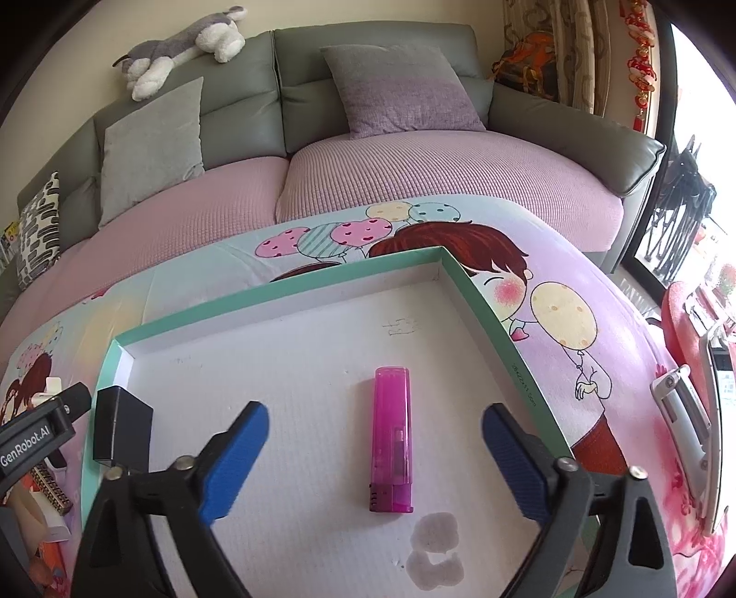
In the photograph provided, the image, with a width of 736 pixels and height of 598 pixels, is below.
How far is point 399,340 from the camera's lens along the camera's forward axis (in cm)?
18.3

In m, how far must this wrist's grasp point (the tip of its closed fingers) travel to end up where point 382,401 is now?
0.019

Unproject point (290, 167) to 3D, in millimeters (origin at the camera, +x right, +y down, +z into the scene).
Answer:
(-200, -383, 590)

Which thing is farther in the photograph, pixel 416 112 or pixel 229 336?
pixel 416 112

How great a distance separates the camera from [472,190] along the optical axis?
0.390m

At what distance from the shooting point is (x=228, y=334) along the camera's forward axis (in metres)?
0.198

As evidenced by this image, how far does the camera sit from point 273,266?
250 mm

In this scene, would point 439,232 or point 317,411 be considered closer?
point 317,411

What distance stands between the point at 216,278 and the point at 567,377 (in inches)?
12.21

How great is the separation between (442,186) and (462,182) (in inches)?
1.56

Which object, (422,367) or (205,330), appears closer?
(422,367)

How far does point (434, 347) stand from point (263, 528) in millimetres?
148

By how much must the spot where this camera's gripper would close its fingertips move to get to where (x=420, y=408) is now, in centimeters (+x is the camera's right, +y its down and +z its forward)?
(2.5, 1.0, 2.2)

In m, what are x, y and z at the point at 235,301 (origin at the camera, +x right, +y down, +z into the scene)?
(-0.100, -0.017, 0.188)

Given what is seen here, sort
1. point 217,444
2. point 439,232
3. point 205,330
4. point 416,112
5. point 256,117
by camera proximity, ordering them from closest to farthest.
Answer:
point 217,444 → point 205,330 → point 439,232 → point 416,112 → point 256,117

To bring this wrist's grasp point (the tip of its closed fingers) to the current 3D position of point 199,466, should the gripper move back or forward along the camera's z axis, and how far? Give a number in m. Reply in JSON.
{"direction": "back", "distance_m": 0.065}

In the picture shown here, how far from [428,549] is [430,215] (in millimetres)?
295

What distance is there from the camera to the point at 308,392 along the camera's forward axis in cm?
16.3

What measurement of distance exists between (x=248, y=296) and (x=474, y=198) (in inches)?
11.69

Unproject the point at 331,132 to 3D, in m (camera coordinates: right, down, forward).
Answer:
(-0.122, -0.570, 0.693)

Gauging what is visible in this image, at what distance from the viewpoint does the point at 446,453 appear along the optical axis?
13.3cm

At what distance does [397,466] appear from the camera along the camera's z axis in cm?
12.5

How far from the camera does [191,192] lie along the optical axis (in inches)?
19.48

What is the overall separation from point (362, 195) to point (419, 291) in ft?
0.804

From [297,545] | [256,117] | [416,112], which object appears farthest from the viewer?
[256,117]

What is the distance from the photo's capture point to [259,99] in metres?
0.635

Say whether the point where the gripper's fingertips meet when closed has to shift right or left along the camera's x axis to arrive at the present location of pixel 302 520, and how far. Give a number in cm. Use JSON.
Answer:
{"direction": "left", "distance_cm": 3.7}
